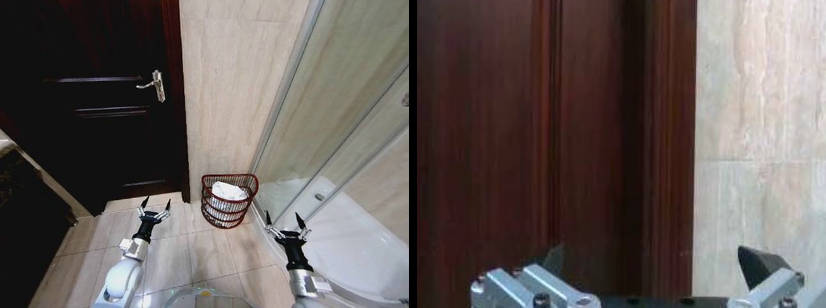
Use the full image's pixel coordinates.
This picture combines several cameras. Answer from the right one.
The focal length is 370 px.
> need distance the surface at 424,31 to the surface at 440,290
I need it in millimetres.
294
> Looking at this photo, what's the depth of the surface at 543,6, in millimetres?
584
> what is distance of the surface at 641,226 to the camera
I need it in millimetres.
561
